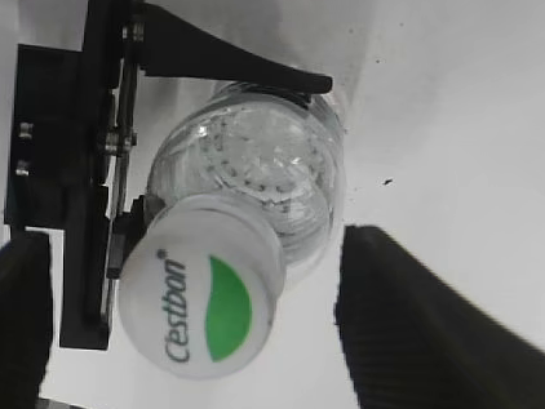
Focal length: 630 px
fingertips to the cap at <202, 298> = 0.7 cm
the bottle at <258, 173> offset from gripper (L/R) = Right 1.8 cm
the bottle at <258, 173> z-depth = 17.1 cm
